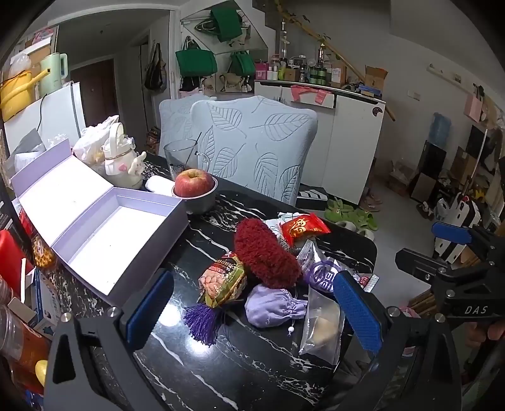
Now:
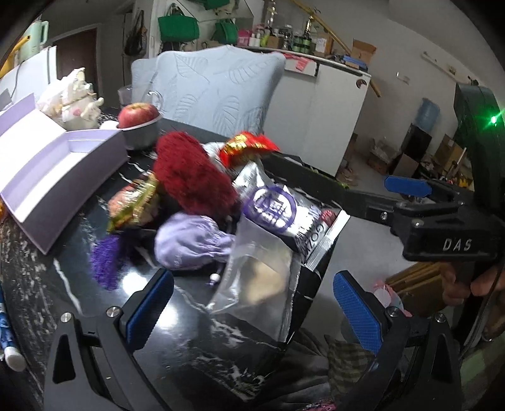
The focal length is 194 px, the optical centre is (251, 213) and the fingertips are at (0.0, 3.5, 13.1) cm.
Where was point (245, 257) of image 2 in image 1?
[316, 318]
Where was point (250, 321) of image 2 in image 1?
[317, 355]
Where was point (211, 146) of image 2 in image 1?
[274, 224]
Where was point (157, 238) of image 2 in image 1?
[248, 307]
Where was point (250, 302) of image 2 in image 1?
[320, 344]
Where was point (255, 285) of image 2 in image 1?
[321, 334]
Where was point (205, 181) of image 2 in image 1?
[285, 268]
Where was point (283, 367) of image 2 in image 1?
[331, 382]
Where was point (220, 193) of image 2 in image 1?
[293, 272]
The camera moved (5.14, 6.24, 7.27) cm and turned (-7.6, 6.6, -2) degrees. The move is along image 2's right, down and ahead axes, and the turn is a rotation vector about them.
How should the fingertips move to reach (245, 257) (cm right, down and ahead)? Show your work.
In image 1: (316, 318)
Lens distortion: too large to triangulate
Estimated depth ≈ 13.8 cm
Right of the camera = (x - centre x) · depth / focal length = (245 - 251) · 13.8 / 194 = -0.4 cm
Down from the camera = (y - centre y) · depth / focal length = (257 - 213) · 13.8 / 194 = 3.1 cm
From the fingertips = (right, down, depth) - fingertips = (-0.4, 3.1, 13.8) - (0.0, 3.5, 13.1) = (-0.4, -0.4, 0.7) cm
Is that point where the fingertips would close? maybe
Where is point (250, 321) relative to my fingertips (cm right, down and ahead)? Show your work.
In image 1: (317, 355)
Lens distortion: too large to triangulate
Estimated depth ≈ 13.1 cm
Right of the camera ≈ -0.1 cm
Down from the camera ≈ 8.1 cm
From the fingertips = (right, down, depth) - fingertips = (-0.1, 8.1, 13.1) - (0.0, 3.5, 13.1) = (-0.1, 4.6, 0.0) cm
Is that point where the fingertips would close? no
